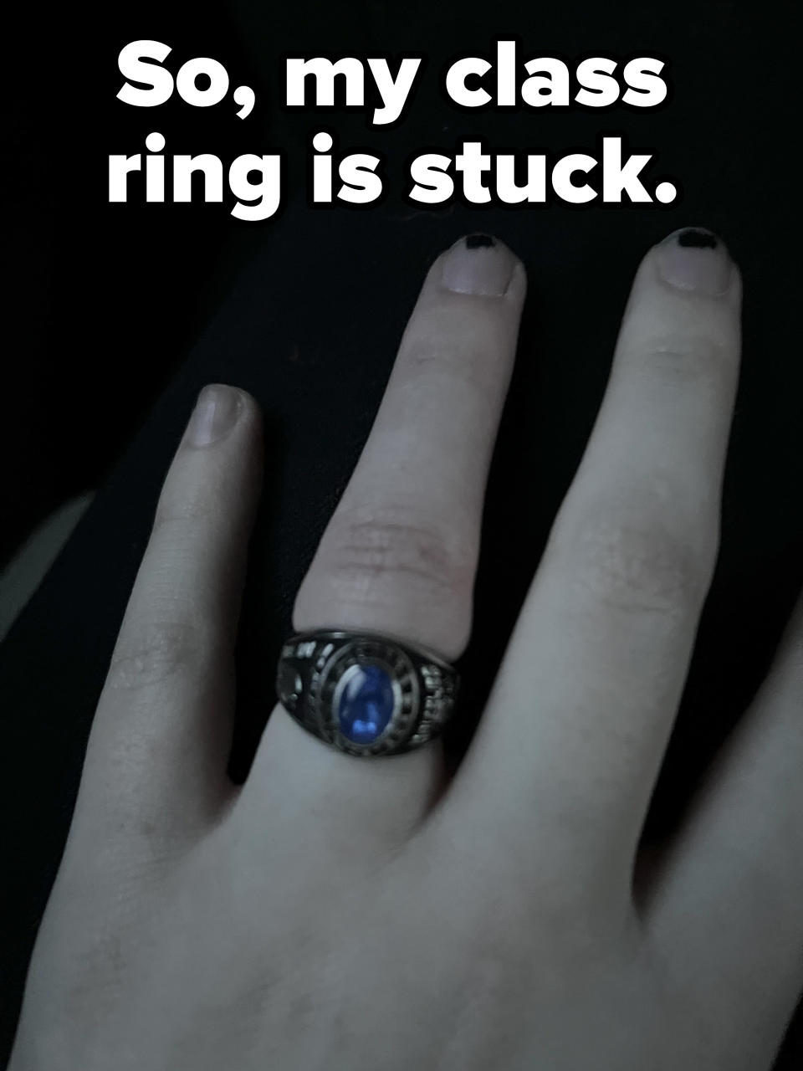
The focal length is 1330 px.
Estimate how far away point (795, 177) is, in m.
0.171
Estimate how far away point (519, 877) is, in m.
0.156
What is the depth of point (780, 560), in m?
0.170
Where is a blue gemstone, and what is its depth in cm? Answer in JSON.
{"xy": [365, 704], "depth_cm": 15.7}
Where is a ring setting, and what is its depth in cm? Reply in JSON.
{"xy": [364, 689], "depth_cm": 15.6}
